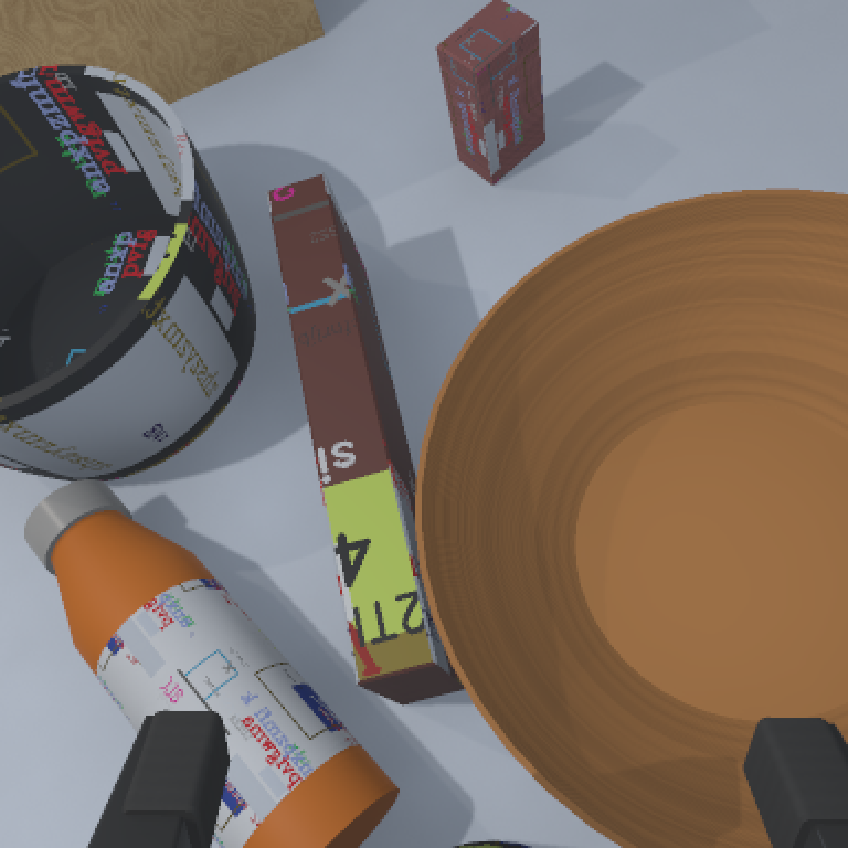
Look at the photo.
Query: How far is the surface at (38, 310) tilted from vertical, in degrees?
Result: 90
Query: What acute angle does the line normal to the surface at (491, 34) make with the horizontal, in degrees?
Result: 90
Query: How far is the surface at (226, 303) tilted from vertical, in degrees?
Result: 7
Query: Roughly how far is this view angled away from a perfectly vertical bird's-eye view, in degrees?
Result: 26
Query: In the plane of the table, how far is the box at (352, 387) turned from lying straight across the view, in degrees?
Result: 77
